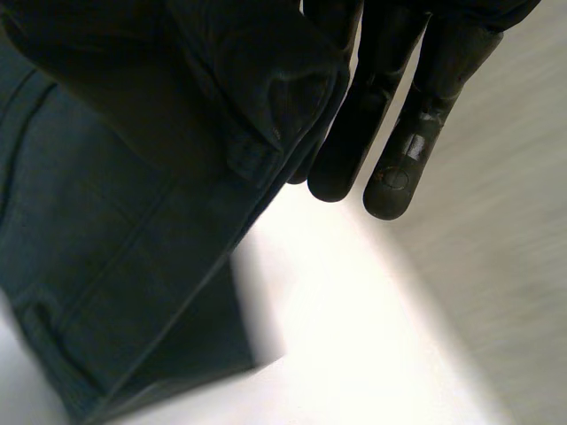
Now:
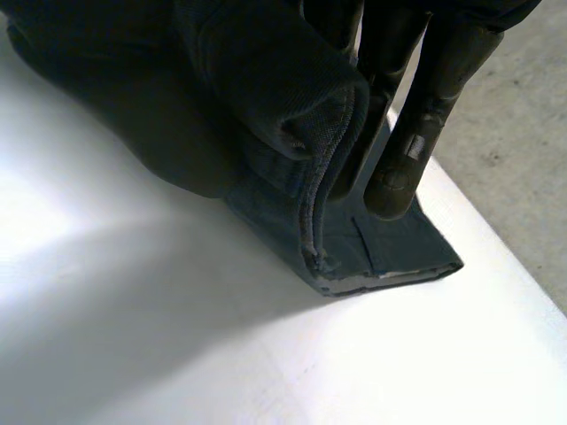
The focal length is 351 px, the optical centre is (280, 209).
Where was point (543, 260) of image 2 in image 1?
[463, 316]
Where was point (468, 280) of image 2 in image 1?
[376, 339]
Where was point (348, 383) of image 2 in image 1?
out of view
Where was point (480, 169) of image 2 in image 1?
[412, 224]
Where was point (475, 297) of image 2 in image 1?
[379, 358]
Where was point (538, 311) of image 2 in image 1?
[449, 367]
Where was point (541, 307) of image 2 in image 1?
[454, 363]
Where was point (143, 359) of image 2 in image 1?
out of view
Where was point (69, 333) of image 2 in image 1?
out of view
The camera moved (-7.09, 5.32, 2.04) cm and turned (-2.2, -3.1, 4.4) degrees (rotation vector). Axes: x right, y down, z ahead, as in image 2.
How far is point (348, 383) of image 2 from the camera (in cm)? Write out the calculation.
In image 1: out of view, so can't triangulate
Estimated depth: about 22.6 cm
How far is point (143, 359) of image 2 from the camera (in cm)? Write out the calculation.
In image 1: out of view, so can't triangulate
Estimated depth: about 16.4 cm
